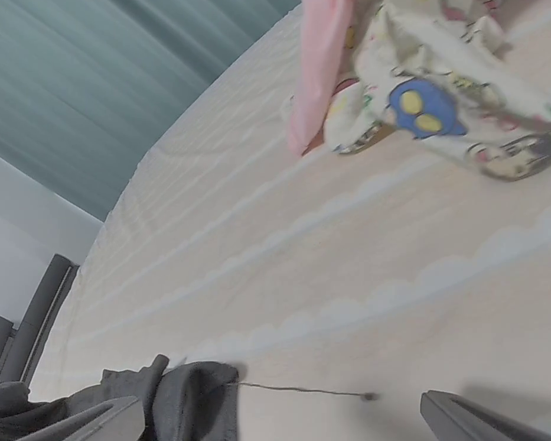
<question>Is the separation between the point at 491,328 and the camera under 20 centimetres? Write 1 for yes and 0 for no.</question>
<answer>1</answer>
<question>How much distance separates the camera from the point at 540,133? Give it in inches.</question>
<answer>About 4.3 inches.</answer>
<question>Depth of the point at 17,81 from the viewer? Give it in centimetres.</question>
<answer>About 151.1 centimetres.</answer>
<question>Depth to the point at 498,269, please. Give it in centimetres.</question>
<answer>About 11.1 centimetres.</answer>
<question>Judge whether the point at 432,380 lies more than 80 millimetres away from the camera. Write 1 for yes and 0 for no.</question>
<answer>1</answer>
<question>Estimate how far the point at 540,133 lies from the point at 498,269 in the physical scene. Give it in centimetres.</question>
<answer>About 6.5 centimetres.</answer>
